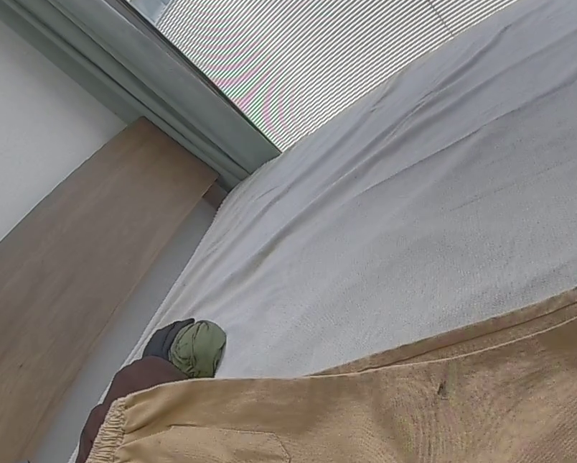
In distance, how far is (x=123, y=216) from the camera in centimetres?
118.1

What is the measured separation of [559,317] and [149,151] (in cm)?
140.3

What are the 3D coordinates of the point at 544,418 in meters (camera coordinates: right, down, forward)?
(0.148, 0.102, 0.168)

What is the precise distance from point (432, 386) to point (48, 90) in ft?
5.228

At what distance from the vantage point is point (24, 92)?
3.934 ft

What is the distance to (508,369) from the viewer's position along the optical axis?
0.672 feet

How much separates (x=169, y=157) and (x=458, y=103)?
1117 millimetres

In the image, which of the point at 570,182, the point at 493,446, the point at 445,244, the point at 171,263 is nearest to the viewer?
the point at 493,446

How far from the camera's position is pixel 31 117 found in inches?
46.42

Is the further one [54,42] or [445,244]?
[54,42]

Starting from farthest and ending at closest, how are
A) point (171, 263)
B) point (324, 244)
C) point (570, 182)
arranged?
1. point (171, 263)
2. point (324, 244)
3. point (570, 182)

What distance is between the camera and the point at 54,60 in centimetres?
132.6

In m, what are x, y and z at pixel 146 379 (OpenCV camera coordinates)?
(-0.241, 0.237, 0.565)

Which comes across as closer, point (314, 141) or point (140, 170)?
point (314, 141)

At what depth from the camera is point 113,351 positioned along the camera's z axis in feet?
3.196

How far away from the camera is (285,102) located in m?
1.371

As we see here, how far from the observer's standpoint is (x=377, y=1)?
1.073 m

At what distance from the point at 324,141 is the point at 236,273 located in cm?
46.9

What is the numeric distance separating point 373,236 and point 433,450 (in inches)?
11.30

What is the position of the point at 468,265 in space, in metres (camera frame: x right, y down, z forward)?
(0.156, 0.026, 0.303)

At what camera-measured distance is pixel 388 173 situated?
55.7cm

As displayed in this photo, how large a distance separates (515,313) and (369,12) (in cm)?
115.5

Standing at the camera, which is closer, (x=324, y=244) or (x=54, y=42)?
(x=324, y=244)
